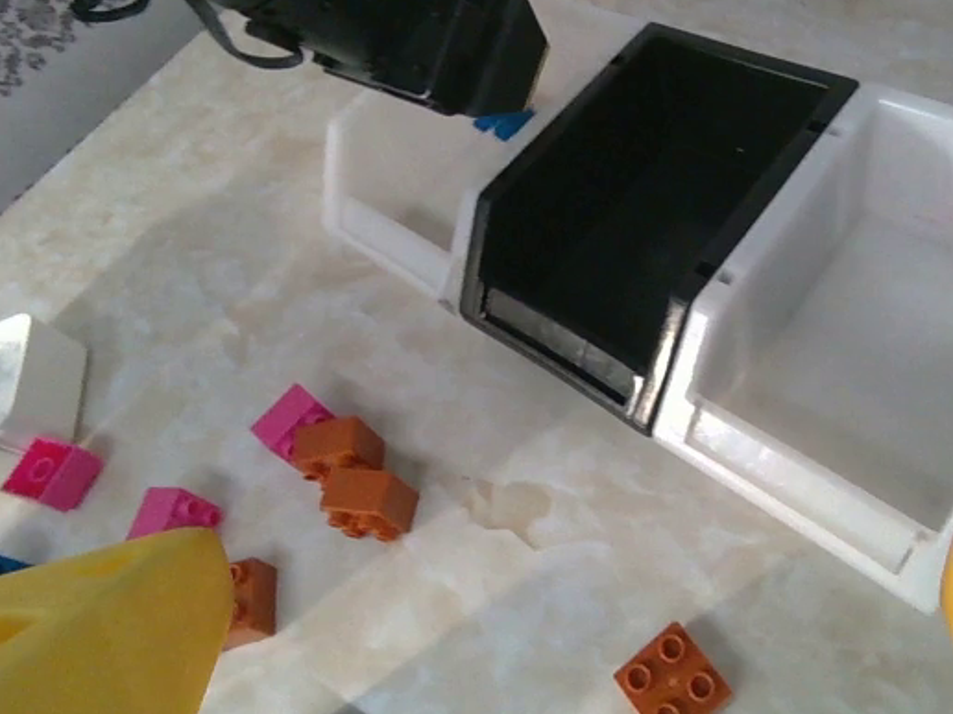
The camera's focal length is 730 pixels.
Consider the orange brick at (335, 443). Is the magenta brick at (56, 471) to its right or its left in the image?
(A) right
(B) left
B
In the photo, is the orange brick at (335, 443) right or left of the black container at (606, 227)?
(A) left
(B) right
A
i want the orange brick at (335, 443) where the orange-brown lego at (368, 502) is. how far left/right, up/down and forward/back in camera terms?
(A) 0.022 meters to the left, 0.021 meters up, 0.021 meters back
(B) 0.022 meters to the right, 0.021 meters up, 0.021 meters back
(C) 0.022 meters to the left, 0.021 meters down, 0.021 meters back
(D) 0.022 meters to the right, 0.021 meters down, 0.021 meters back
D
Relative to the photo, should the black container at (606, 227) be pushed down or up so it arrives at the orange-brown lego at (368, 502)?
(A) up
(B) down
B
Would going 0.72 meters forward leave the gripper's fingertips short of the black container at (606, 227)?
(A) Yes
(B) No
B
